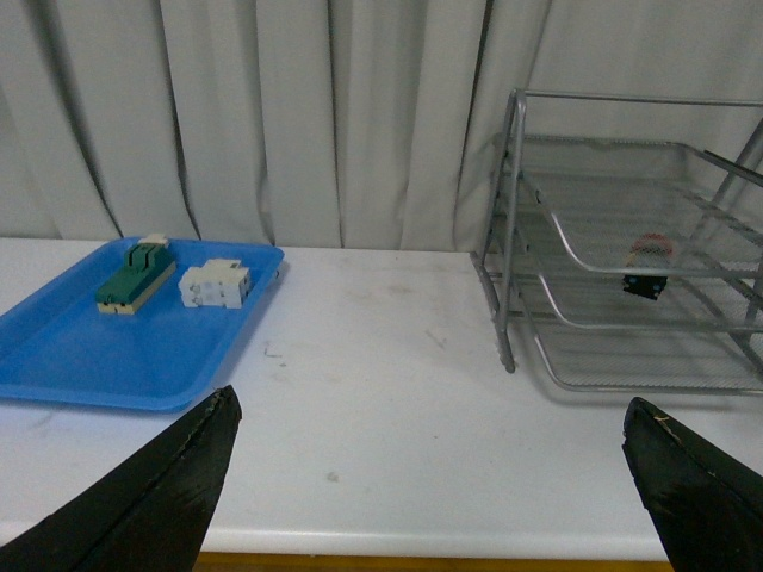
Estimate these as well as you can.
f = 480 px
left/right distance from the fingertips to the rack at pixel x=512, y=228
Measure in centimetres. Roughly is fine.
Right by 13 centimetres
Would the gripper have to move left or right to meet the button?
Right
Determine if the end effector, advanced 20 centimetres along its pointing direction, would still be short of the button.
Yes
What is the remaining forward travel for the fingers to reach the rack? Measure in centimetres. Roughly is fine.
39 centimetres
